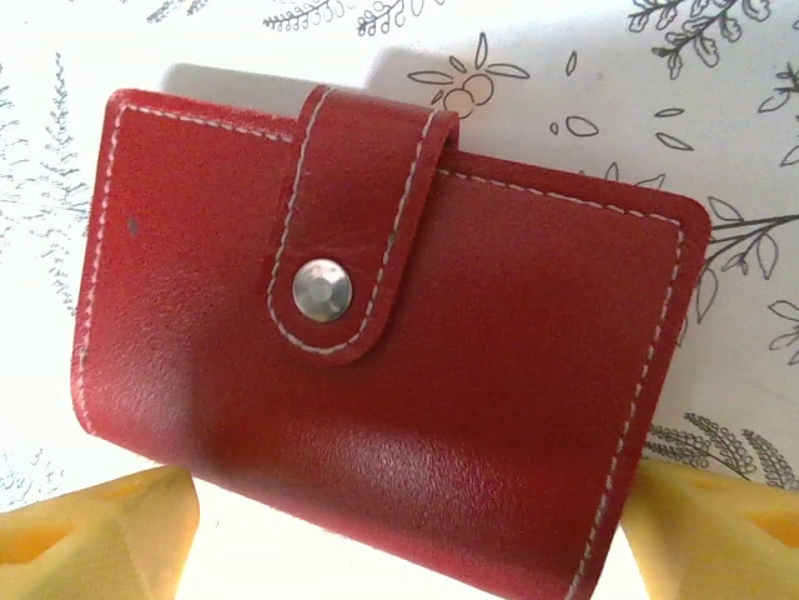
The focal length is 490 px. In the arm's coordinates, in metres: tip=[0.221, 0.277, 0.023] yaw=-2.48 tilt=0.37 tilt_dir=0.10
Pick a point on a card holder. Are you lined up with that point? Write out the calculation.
Card holder: at (499, 350)
Going straight down, the gripper lands at: (409, 485)
Offset right in the image ≈ 0.017 m
Offset up in the image ≈ 0.031 m
Image right, in the arm's axes = (cos(yaw), sin(yaw)) = (cos(-2.48), sin(-2.48)) = (-0.789, -0.614)
Image up, in the arm's axes = (-sin(yaw), cos(yaw)) = (0.614, -0.789)
Move = offset right × image right + offset up × image up = 0.017 × (-0.789, -0.614) + 0.031 × (0.614, -0.789) = (0.006, -0.035) m
Goal = tip + move = (0.221, 0.277) + (0.006, -0.035) = (0.227, 0.242) m
Length of the move = √(0.006² + (-0.035)²) = 0.036 m
Lined up (within 0.02 m)? 0.036 ≥ 0.02, so no
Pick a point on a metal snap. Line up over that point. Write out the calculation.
Metal snap: at (323, 289)
Going straight down, the gripper lands at: (409, 485)
Offset right in the image ≈ -0.010 m
Offset up in the image ≈ 0.041 m
Image right, in the arm's axes = (cos(yaw), sin(yaw)) = (cos(-2.48), sin(-2.48)) = (-0.789, -0.614)
Image up, in the arm's axes = (-sin(yaw), cos(yaw)) = (0.614, -0.789)
Move = offset right × image right + offset up × image up = -0.010 × (-0.789, -0.614) + 0.041 × (0.614, -0.789) = (0.033, -0.026) m
Goal = tip + move = (0.221, 0.277) + (0.033, -0.026) = (0.254, 0.251) m
Length of the move = √(0.033² + (-0.026)²) = 0.042 m
Lined up before moving (within 0.02 m)? 0.042 ≥ 0.02, so no
